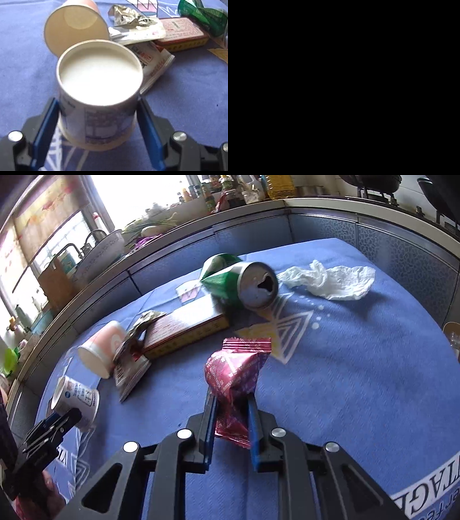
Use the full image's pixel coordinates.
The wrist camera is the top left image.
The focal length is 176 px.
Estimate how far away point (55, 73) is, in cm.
19.6
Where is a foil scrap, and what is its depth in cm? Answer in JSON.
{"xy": [128, 15], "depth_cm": 24.5}
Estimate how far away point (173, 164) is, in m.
0.06
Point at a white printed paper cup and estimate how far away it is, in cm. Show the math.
Location: (98, 77)
Endpoints: (59, 97), (139, 92)
Size in the image = √((139 - 59)² + (97 - 92)²) = 80 px
Physical size ≈ 4.6 cm
Depth = focal length × physical size / size in the image = 176 × 4.6 / 80 = 10.1 cm
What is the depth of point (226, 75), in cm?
22.5
